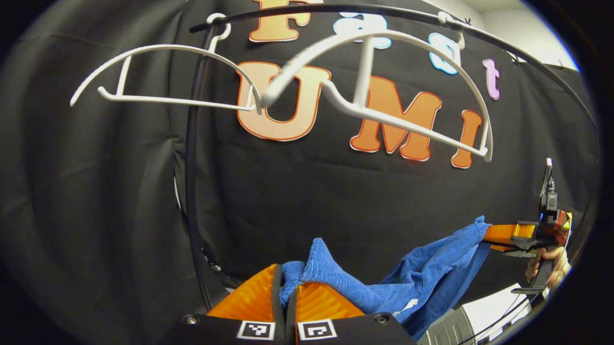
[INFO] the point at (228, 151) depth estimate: 79.0 cm
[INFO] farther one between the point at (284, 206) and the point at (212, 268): the point at (212, 268)
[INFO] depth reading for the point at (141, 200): 57.5 cm
